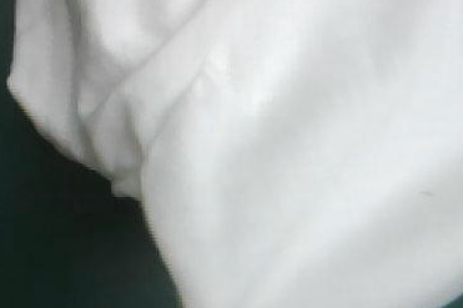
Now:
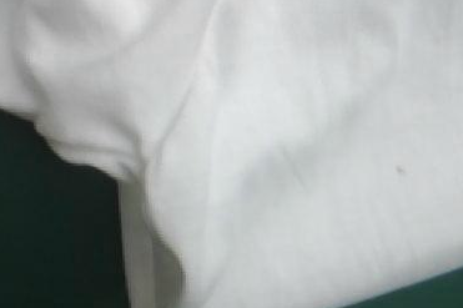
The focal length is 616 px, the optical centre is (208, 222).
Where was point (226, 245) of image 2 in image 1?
out of view
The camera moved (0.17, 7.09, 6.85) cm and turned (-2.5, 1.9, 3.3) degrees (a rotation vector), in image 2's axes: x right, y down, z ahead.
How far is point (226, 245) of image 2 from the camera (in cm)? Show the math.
Same point in image 1: out of view, so can't triangulate
Estimated depth ≈ 16.0 cm
